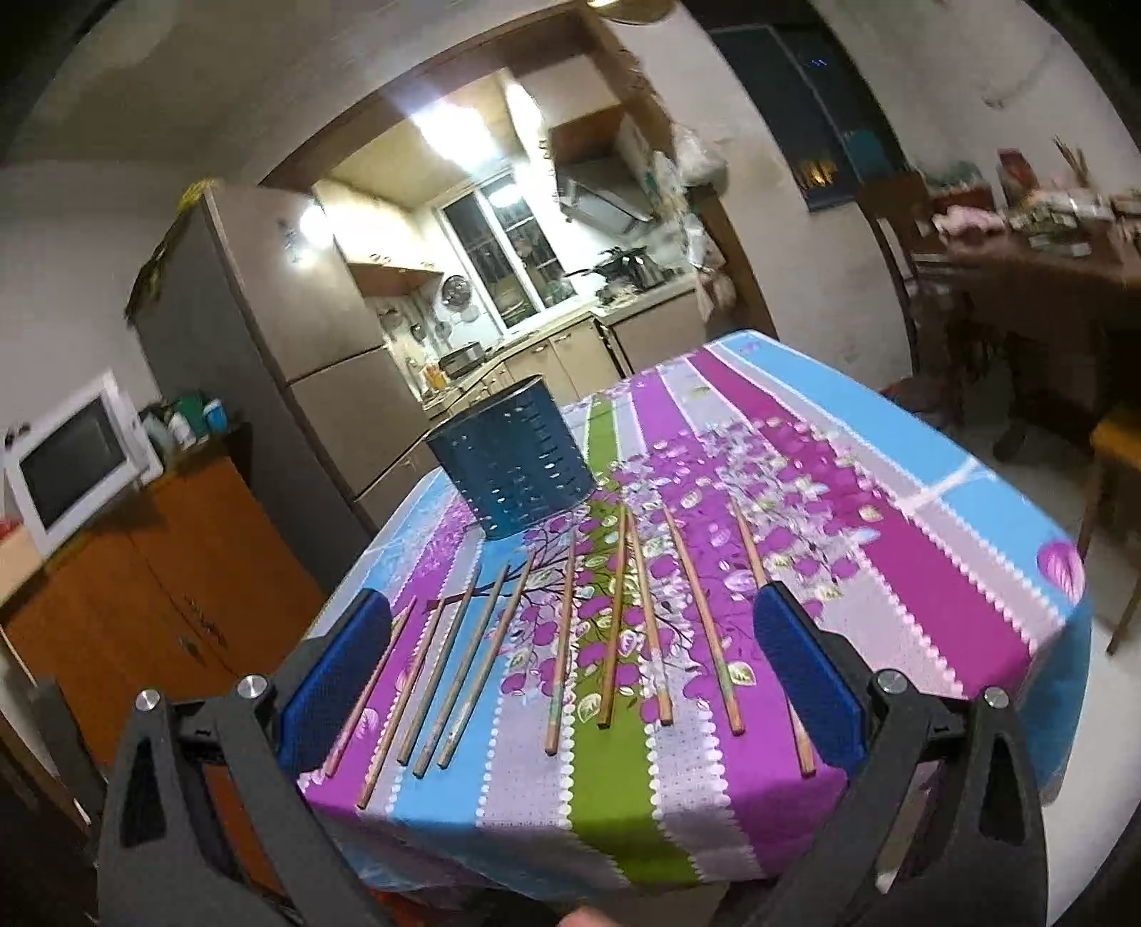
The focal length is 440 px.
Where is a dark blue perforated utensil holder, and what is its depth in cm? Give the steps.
Position in the image: (513, 458)
Edge pixels: (457, 489), (569, 431)
Span in the image = √((569 − 457)² + (489 − 431)²) = 126 px
True span ≈ 14.3 cm
Depth = focal length × true span / span in the image = 440 × 14.3 / 126 = 49.9 cm
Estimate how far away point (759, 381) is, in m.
0.539
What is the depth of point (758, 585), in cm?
25.3
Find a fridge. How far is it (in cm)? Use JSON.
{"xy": [259, 316], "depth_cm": 85.9}
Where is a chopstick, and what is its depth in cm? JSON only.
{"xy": [679, 542], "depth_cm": 33.2}
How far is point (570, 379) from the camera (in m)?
3.301
